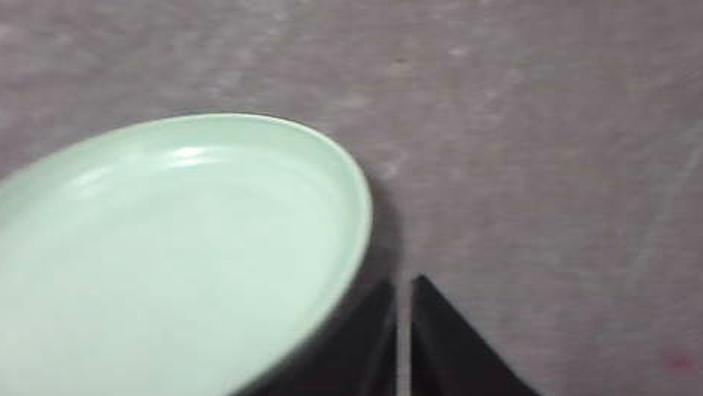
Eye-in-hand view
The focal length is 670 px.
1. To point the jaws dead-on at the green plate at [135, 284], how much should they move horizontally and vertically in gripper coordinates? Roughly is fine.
12cm left, then 10cm down
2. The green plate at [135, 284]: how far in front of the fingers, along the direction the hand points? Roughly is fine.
16cm
